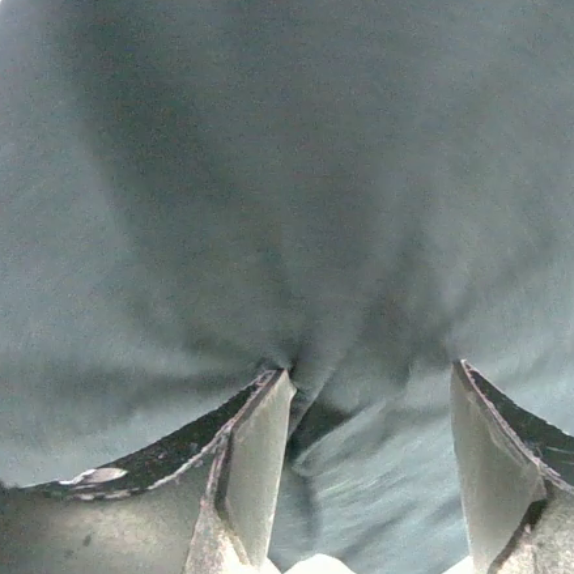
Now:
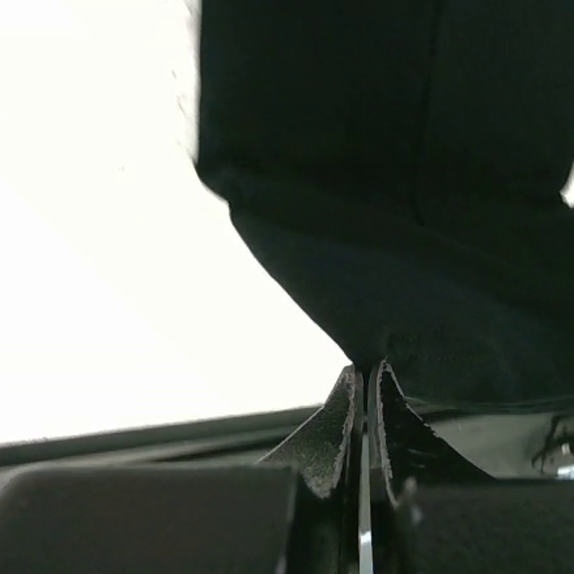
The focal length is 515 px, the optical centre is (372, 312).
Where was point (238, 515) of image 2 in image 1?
on the gripper
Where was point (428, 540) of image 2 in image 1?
on the gripper
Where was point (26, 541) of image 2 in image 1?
on the gripper
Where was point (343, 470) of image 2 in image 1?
on the gripper
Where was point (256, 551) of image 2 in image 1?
on the gripper
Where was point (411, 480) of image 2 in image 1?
on the gripper
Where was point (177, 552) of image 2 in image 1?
on the gripper
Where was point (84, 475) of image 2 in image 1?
on the gripper
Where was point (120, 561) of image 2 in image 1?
on the gripper
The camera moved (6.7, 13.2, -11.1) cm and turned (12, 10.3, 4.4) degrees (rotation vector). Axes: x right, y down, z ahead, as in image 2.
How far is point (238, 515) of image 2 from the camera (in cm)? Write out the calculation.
Same point in image 1: it moves with the camera, so can't triangulate
Depth by eye ≈ 3.2 cm
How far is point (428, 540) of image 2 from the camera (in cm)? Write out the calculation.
Same point in image 1: it moves with the camera, so can't triangulate
Depth by eye ≈ 3.1 cm
